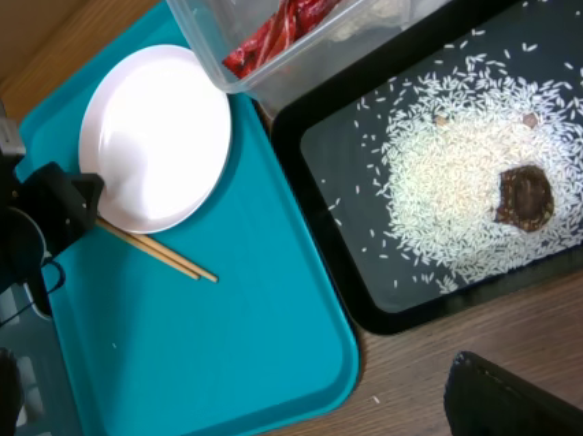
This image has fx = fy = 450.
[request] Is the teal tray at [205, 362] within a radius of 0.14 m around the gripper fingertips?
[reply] no
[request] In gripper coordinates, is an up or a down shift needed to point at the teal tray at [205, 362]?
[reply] down
